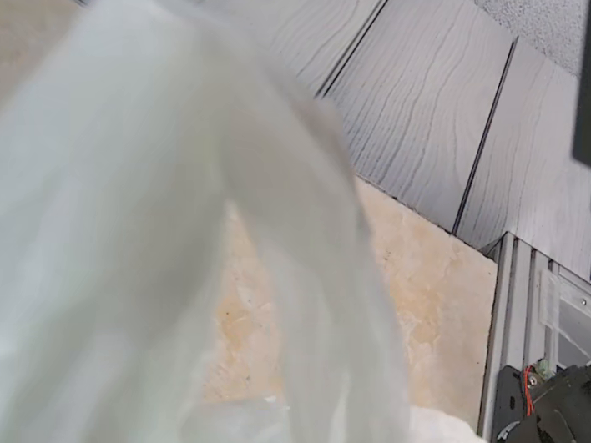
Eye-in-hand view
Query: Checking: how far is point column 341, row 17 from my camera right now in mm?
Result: 640
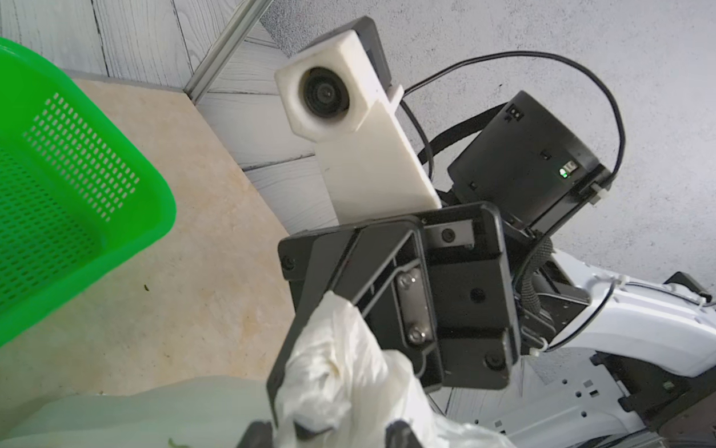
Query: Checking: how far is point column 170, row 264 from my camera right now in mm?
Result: 486
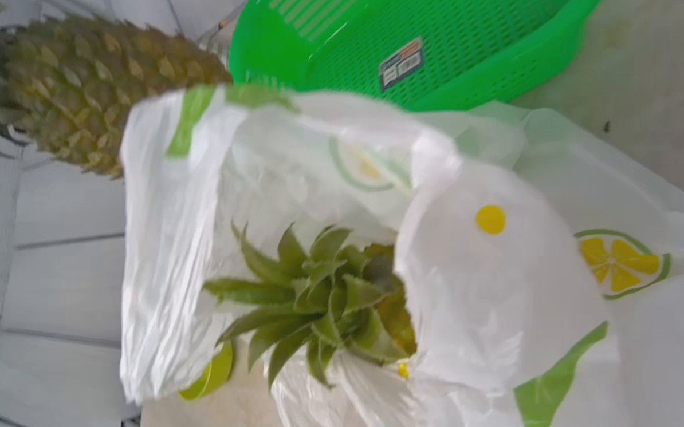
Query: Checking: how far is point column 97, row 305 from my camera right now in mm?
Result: 699
